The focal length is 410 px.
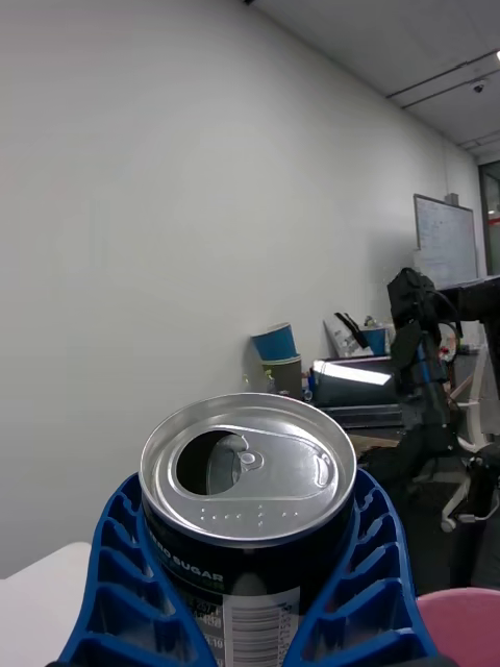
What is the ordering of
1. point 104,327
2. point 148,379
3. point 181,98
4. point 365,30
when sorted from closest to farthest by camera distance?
point 104,327 < point 148,379 < point 181,98 < point 365,30

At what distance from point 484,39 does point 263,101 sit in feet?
6.37

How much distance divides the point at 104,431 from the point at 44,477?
23.5 cm

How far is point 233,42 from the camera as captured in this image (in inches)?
80.87

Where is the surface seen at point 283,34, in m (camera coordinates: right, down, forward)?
(0.224, -1.783, 2.387)

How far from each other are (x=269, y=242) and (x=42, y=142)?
115.7 cm

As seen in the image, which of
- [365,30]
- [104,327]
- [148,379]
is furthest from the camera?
[365,30]

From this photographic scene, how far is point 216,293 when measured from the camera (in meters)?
1.85

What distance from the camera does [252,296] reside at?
80.06 inches

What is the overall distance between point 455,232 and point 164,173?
3048 millimetres

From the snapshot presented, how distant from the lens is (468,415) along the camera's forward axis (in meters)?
1.87

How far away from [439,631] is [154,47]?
6.718 ft

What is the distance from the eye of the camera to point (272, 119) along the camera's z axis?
2.24 meters

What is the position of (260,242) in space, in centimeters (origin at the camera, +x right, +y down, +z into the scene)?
(7.7, -48.4, 210.3)

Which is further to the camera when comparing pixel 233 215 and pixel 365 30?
pixel 365 30

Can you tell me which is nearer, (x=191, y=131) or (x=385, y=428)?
(x=385, y=428)

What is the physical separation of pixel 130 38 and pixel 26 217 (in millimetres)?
899

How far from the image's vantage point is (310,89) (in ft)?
8.43

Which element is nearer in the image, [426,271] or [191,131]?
[191,131]

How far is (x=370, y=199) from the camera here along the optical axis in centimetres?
308.6

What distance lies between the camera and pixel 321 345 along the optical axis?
248.6 centimetres

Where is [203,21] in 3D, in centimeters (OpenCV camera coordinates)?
(-19.8, -148.3, 189.9)

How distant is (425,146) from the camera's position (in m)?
4.11
